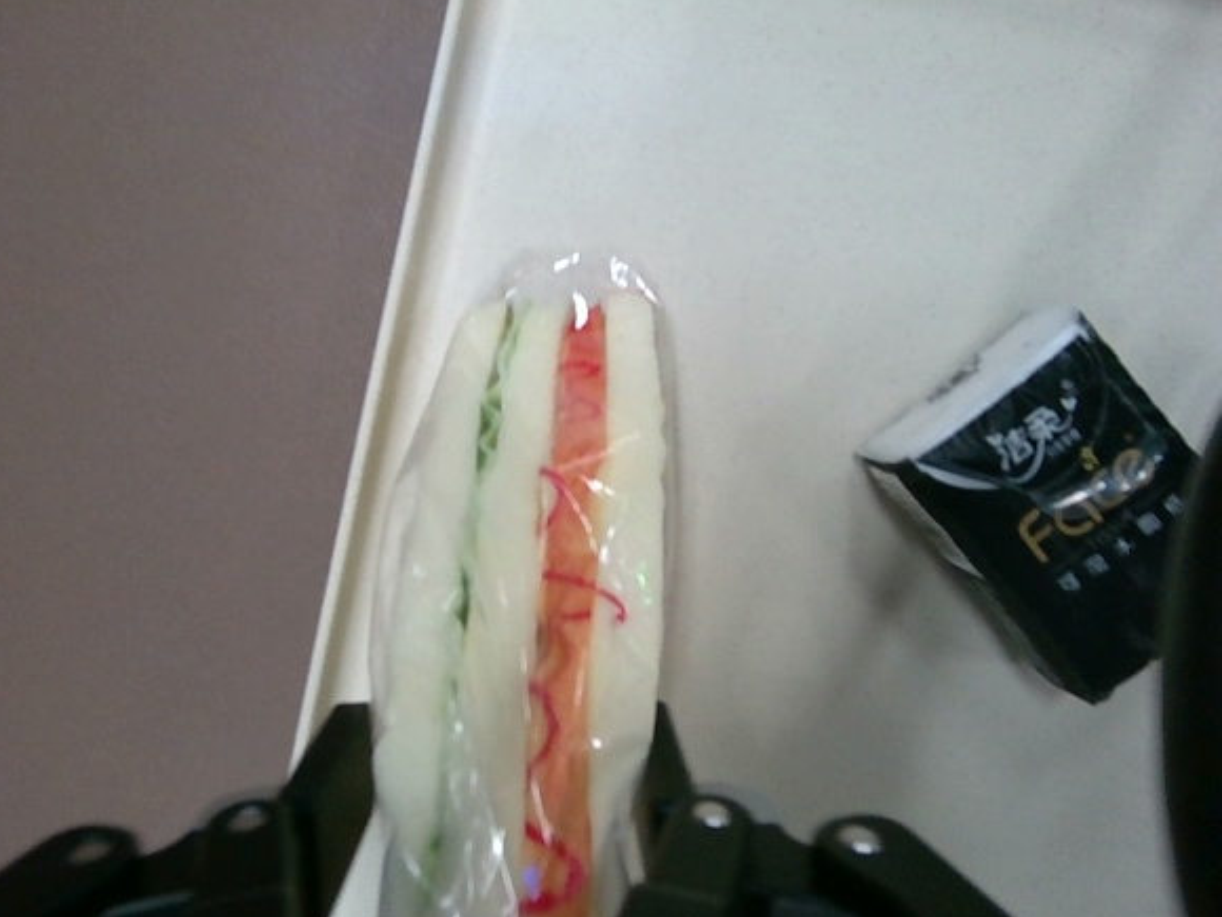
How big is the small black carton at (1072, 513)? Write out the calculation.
True span ≈ 6.6 cm
Opposite edges: (957, 371), (1156, 617)
Span in the image = √((1156 - 957)² + (617 - 371)²) = 316 px
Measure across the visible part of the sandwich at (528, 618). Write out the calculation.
True span ≈ 5.0 cm
Opposite edges: (381, 615), (663, 621)
Span in the image = √((663 - 381)² + (621 - 615)²) = 282 px
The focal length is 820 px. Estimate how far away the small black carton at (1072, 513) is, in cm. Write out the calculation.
Depth = focal length × true span / span in the image = 820 × 6.6 / 316 = 17.1 cm
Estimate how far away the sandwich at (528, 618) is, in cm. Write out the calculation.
Depth = focal length × true span / span in the image = 820 × 5.0 / 282 = 14.5 cm
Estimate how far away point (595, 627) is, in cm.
13.8
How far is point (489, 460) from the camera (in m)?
0.151
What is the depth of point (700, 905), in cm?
8.1
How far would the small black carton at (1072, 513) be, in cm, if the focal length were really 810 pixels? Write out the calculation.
Depth = focal length × true span / span in the image = 810 × 6.6 / 316 = 16.9 cm
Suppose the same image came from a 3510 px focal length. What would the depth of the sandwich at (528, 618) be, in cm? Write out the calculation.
Depth = focal length × true span / span in the image = 3510 × 5.0 / 282 = 62.2 cm
